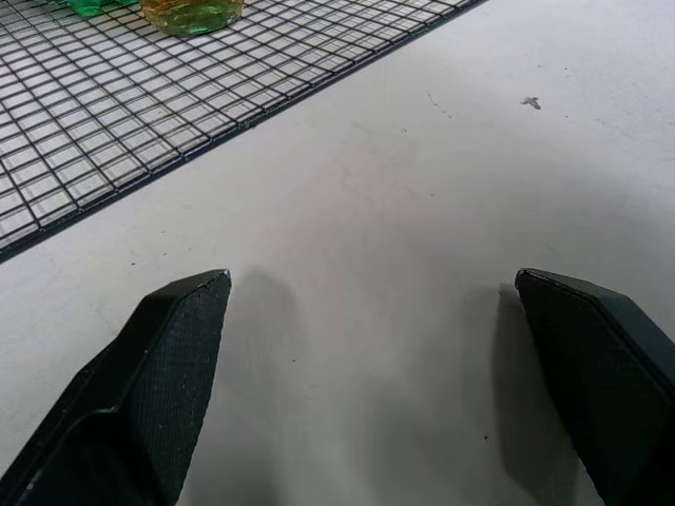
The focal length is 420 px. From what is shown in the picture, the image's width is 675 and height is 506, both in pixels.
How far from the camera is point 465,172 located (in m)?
0.133

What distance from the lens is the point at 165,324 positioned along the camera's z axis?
0.070m

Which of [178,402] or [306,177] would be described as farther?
[306,177]

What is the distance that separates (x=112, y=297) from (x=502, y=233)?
10.6 centimetres

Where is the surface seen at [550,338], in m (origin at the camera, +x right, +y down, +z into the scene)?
(0.043, 0.017, 0.084)

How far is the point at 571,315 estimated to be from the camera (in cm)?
7.7

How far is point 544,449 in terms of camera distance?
0.081m

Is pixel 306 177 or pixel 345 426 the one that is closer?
pixel 345 426

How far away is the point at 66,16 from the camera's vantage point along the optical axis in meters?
0.233

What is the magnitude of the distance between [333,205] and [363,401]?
0.060m

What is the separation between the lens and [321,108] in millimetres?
161

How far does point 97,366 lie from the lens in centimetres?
6.4

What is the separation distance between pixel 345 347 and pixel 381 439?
0.071 feet

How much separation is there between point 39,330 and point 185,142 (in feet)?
0.259

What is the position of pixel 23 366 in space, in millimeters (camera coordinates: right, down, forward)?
(-74, 26, 98)

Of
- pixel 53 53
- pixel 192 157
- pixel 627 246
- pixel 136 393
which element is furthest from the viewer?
pixel 53 53

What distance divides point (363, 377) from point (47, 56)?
8.72 inches

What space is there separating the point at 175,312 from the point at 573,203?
0.368 ft

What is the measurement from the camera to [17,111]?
17.1 centimetres

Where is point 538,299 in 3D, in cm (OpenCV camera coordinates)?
(4.3, 0.9, 8.8)

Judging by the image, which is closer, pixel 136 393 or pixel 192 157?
pixel 136 393

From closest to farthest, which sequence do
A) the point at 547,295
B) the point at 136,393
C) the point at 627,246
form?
1. the point at 136,393
2. the point at 547,295
3. the point at 627,246

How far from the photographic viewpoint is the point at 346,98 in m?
0.164
